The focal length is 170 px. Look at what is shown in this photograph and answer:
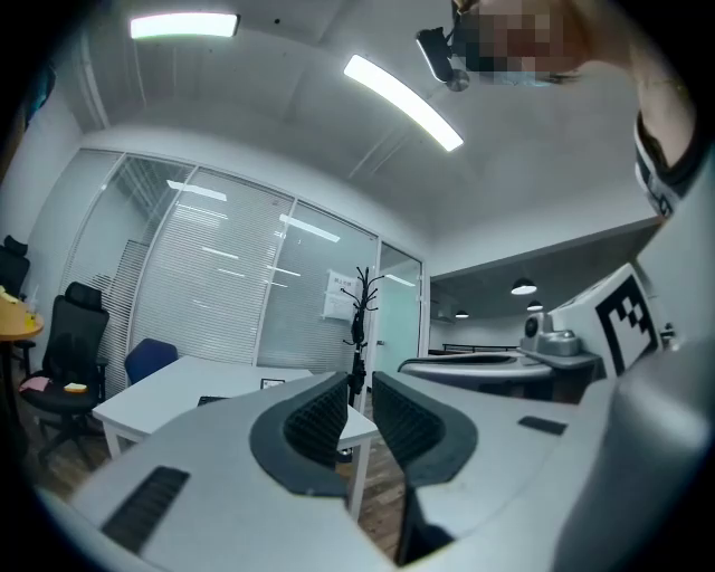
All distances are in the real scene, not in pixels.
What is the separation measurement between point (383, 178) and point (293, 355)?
8.931 feet

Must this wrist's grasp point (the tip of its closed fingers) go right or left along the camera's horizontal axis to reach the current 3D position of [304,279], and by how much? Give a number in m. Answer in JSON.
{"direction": "left", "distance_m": 0.502}

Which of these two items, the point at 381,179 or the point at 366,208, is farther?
the point at 381,179

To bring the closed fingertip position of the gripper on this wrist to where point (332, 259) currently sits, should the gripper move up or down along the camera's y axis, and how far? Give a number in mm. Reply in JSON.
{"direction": "up", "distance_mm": 316}

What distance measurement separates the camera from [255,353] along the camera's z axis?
114.7cm

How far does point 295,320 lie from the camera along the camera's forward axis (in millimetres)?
1393

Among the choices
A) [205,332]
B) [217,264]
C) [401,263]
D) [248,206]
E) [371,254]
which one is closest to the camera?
[205,332]

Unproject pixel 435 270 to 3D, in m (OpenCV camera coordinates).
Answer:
(1.163, -0.220, 2.400)

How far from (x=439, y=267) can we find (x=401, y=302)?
835mm

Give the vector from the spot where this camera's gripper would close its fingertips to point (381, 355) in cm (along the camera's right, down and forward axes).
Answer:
(25.6, 74.7, 170.0)

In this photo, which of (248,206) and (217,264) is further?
(248,206)

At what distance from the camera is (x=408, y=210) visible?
2529 mm

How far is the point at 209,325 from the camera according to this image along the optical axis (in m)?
1.012

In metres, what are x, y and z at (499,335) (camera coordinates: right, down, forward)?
(4.145, 1.475, 3.945)

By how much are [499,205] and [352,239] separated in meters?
2.004

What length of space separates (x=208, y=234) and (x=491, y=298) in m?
6.390

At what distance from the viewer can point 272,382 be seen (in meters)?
0.860

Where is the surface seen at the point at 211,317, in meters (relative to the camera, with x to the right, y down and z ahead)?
(-1.121, 0.249, 1.034)

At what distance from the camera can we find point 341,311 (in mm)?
1619

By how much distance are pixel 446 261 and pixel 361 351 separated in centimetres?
179.4

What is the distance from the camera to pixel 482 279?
3854mm

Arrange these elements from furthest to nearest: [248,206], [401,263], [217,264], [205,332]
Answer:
[401,263], [248,206], [217,264], [205,332]

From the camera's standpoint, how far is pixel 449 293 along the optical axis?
4838 millimetres

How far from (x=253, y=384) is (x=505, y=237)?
2706mm

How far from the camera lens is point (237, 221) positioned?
125.4 cm

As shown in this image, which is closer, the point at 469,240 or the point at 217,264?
the point at 217,264

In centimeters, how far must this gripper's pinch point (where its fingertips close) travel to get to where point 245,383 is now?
103.7
